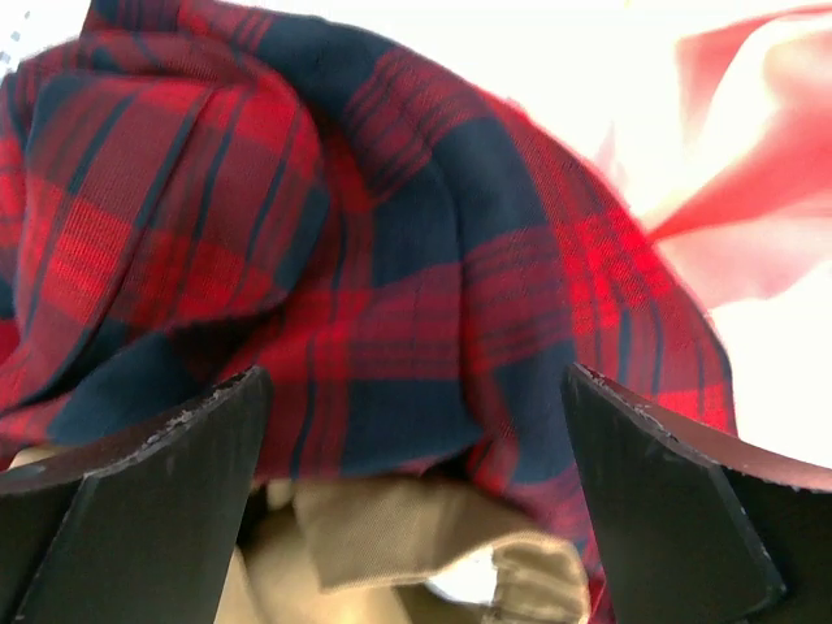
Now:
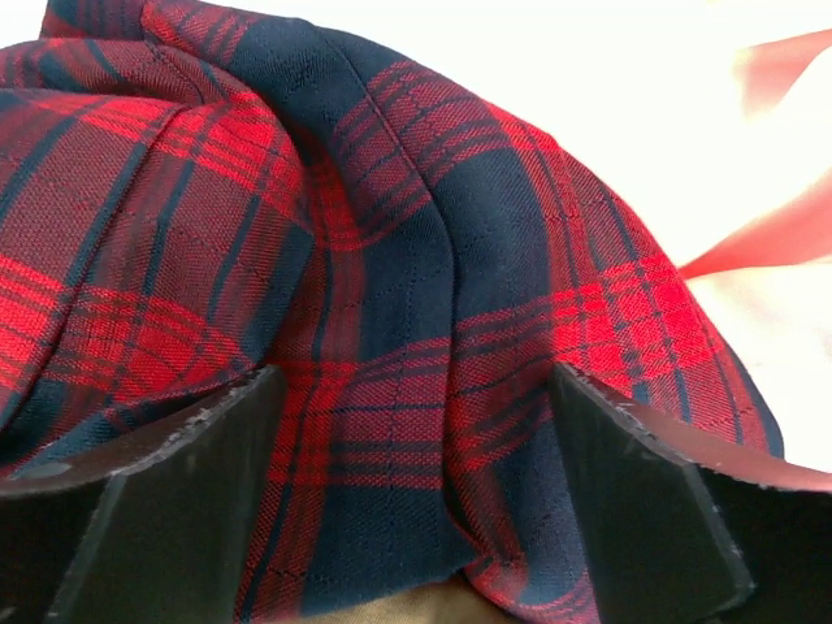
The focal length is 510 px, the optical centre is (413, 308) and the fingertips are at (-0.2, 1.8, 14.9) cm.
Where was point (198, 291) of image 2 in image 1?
[238, 237]
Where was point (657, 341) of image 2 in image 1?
[629, 277]
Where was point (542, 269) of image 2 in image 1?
[530, 215]
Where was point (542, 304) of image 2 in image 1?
[533, 243]
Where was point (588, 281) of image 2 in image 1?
[568, 225]
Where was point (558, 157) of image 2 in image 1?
[532, 126]
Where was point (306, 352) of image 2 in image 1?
[331, 285]
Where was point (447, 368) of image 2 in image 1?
[458, 292]
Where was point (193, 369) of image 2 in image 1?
[235, 299]
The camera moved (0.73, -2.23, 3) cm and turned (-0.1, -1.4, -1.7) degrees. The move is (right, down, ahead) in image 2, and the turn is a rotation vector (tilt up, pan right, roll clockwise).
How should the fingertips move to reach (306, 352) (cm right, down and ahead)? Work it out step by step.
Same point in image 1: (331, 285)
Lens distortion: small
Corrected for the turn = (331, 285) rotated by (0.1, 1.4, 1.7) degrees = (344, 282)
Parallax in y = 282 − 352 = -70 px
Pixels from centre = 282 − 308 = -26 px
Depth = (focal length × move down − pixels from centre × move ahead) / parallax = (510 × (-2.23) − (-26) × 3) / (-70) = (-1137.3 − (-78)) / (-70) = -1059.3 / (-70) = 15.1 cm
Right of the camera = (x − centre x) × depth / focal length = (306 − 413) × 15.1 / 510 = -3.2 cm
Down from the camera = (y − centre y) × depth / focal length = (352 − 308) × 15.1 / 510 = 1.3 cm
Offset = (right, down, depth) − fingertips = (-3.2, 1.3, 15.1) − (-0.2, 1.8, 14.9) = (-3.0, -0.5, 0.2) cm
Would the fingertips close on that exact spot? maybe
